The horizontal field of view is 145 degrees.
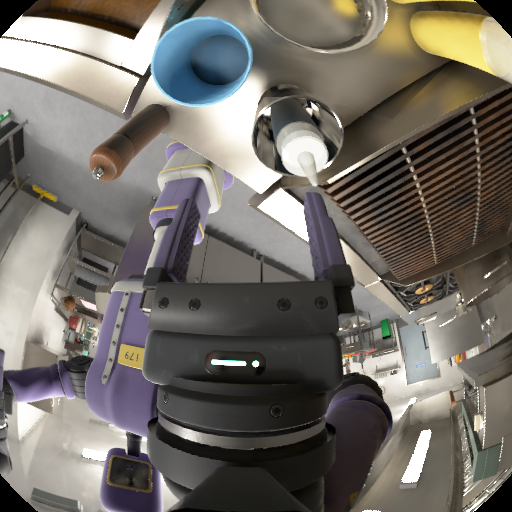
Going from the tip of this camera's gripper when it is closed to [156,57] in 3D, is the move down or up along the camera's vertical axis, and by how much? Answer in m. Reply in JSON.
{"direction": "up", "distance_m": 0.159}

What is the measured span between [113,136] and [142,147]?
0.050 meters

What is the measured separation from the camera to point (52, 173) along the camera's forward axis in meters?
1.096

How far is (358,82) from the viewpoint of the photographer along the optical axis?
0.201m

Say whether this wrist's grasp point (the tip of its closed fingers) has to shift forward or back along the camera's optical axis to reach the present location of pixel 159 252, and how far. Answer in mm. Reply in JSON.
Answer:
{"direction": "back", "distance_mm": 29}

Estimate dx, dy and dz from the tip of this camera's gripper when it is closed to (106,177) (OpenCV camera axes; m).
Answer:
(-0.166, -0.056, 0.048)

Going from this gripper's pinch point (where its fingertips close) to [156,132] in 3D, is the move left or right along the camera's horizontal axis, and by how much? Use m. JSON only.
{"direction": "left", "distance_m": 0.142}

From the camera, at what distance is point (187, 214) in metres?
0.112

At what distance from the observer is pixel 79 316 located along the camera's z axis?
5.585 ft

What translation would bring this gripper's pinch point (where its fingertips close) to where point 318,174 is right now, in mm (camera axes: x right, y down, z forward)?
(105, -98, 173)

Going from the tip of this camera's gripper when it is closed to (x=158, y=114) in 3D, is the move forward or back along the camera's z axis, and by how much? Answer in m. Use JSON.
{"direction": "forward", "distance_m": 0.101}

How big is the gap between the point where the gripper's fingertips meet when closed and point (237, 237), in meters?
1.822

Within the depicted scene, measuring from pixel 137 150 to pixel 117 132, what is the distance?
0.038m

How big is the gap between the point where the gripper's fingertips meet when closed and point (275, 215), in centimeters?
32.0

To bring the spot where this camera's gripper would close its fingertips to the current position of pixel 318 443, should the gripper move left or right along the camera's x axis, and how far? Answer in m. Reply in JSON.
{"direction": "right", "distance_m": 0.022}

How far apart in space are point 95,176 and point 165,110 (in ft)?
0.563

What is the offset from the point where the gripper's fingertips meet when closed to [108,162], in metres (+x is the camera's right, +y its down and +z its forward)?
(-0.153, -0.066, 0.033)

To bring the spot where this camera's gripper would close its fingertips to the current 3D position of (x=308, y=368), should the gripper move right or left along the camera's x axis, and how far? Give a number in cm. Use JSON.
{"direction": "right", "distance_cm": 2.0}

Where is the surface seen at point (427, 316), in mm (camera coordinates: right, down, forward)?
(1606, 566, 1359)

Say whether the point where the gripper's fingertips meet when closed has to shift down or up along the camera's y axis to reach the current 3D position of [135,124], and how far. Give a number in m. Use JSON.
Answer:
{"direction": "up", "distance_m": 0.137}
